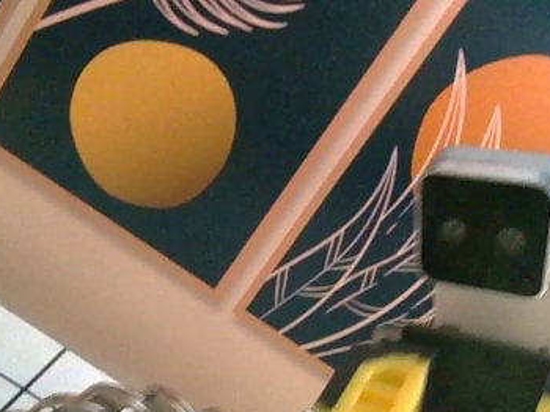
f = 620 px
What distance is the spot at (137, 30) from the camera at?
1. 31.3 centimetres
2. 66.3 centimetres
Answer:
2
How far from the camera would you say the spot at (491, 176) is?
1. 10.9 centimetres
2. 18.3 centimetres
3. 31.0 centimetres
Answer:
2
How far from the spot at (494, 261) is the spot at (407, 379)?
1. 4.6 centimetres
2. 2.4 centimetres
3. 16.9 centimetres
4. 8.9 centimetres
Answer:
1
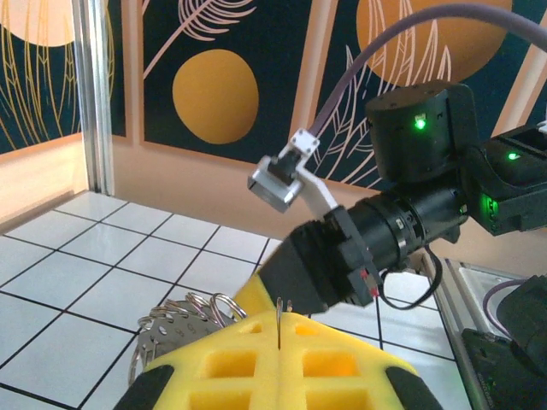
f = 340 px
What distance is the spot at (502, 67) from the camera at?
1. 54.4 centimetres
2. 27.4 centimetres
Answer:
1
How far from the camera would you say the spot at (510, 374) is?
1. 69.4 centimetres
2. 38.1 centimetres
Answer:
2
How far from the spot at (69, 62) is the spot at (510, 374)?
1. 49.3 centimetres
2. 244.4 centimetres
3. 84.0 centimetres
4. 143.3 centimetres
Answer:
3
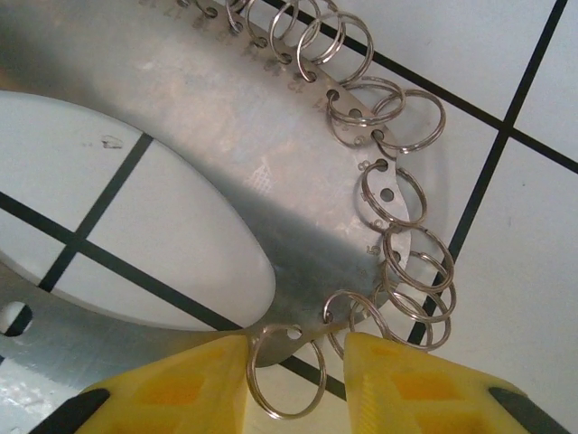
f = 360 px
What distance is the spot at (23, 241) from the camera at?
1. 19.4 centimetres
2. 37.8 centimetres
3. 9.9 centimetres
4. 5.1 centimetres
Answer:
3
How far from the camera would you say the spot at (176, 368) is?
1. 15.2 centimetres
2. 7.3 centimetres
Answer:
2
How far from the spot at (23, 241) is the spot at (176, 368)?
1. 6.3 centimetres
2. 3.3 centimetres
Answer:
1
